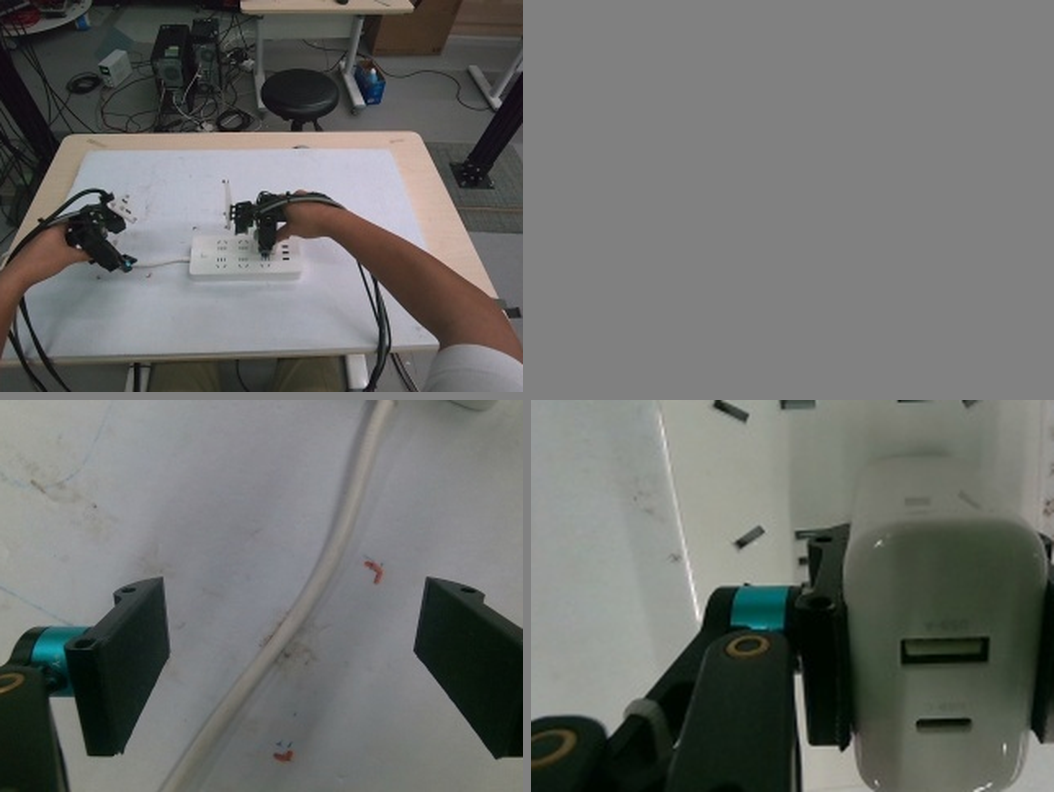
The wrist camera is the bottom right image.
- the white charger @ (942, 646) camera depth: 8.0 centimeters
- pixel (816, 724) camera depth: 8.8 centimeters
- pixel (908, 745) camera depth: 8.7 centimeters
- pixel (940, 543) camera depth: 7.2 centimeters
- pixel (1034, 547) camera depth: 7.2 centimeters
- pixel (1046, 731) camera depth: 8.2 centimeters
